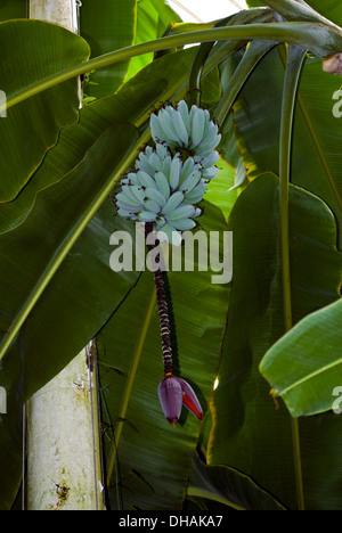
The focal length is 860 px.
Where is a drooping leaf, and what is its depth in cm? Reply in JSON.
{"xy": [228, 488], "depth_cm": 318.6}
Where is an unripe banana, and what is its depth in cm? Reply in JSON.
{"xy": [179, 125], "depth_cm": 270.6}
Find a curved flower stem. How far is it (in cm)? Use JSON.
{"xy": [162, 309], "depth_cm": 244.9}
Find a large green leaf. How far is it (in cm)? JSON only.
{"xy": [141, 376], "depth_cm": 319.4}
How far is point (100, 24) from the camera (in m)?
3.820
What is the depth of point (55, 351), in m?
2.846
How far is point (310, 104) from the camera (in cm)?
344.2
